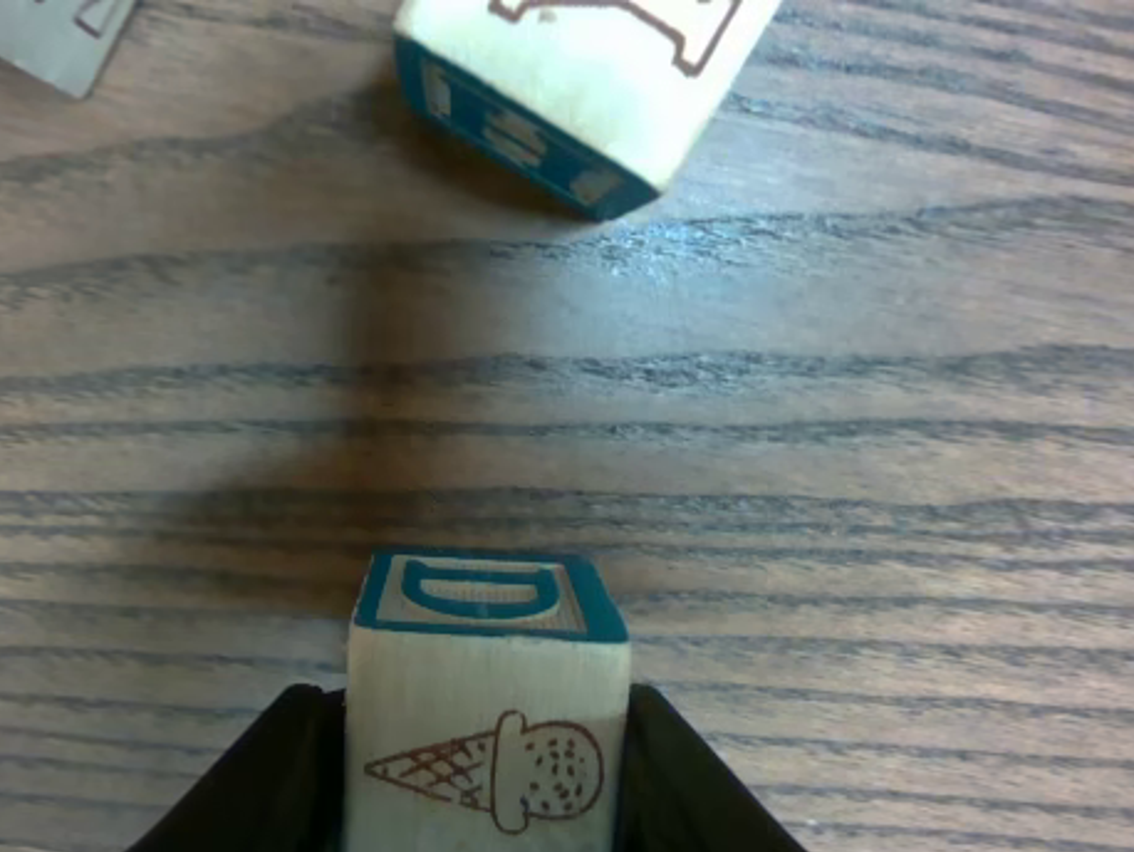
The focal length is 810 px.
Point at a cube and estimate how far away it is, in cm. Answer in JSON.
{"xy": [486, 652], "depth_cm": 8.2}
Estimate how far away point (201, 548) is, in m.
0.113
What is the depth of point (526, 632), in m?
0.084
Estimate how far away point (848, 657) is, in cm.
11.5
